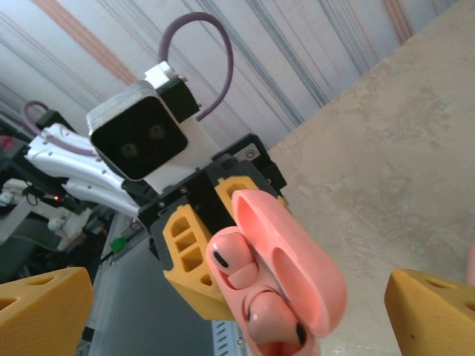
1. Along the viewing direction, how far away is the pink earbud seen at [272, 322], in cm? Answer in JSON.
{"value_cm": 9.0}
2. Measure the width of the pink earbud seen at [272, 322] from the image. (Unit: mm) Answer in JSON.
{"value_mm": 15}
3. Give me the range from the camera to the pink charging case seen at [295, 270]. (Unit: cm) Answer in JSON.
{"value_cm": 9.3}
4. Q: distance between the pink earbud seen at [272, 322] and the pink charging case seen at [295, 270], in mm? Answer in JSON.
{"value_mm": 17}
